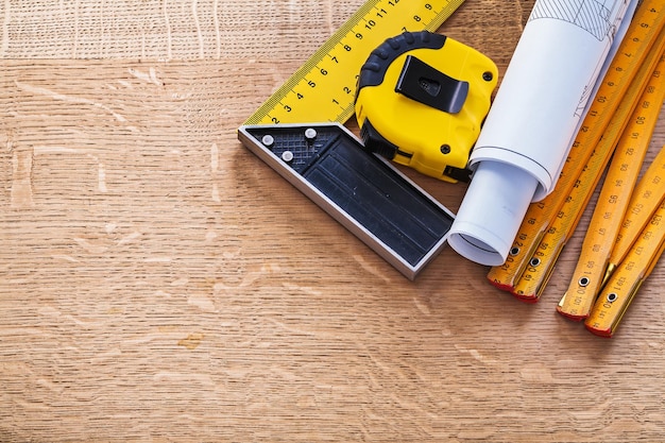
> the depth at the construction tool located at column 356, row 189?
69.3 centimeters.
